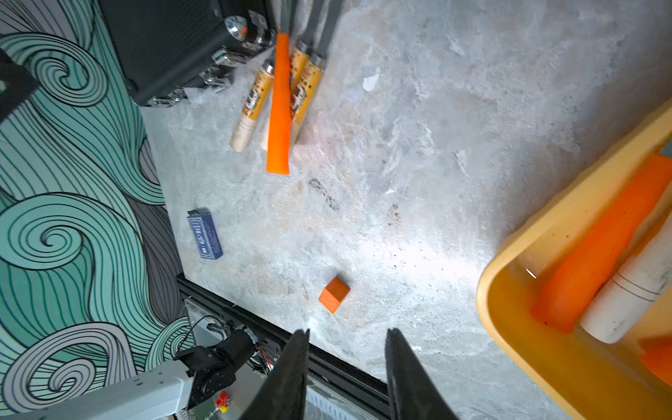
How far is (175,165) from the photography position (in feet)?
1.692

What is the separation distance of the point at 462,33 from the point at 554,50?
2.73 inches

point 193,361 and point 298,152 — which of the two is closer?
point 298,152

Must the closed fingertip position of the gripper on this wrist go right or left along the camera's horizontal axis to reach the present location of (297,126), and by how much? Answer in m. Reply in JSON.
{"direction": "left", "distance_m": 0.058}

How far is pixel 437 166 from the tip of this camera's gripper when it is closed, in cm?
19.7

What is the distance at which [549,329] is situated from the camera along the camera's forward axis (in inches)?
7.92

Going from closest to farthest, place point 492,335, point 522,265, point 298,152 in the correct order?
point 492,335 → point 522,265 → point 298,152

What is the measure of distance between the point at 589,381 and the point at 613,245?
0.106 m

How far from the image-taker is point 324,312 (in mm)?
390

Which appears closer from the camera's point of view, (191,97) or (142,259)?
(191,97)

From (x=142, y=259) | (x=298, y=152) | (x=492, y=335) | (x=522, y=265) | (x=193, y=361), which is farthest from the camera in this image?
(x=142, y=259)

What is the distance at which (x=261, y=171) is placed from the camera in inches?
14.94

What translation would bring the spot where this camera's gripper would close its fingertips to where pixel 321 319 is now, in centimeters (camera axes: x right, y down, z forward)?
(-3.6, 12.6, 30.4)

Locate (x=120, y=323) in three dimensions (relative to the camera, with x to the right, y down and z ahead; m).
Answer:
(-0.558, 0.272, 0.590)

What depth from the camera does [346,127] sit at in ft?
0.927

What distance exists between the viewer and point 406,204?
26.9cm

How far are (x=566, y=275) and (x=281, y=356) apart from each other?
232mm

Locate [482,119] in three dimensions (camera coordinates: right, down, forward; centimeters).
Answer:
(12.6, -7.4, 21.2)

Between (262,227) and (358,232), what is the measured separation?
19.2cm

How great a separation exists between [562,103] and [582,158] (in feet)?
0.141

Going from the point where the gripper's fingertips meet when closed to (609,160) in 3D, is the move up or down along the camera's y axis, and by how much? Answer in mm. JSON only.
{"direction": "up", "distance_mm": 75}

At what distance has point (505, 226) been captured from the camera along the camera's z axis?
22.4 centimetres

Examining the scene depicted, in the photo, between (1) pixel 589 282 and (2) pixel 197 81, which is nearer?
(1) pixel 589 282

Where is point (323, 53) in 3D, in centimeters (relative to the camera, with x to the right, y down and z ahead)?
(-2.2, -16.1, 26.5)

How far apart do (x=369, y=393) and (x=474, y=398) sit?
0.535 feet

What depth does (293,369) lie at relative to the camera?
0.076m

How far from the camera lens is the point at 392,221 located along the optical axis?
28.3 cm
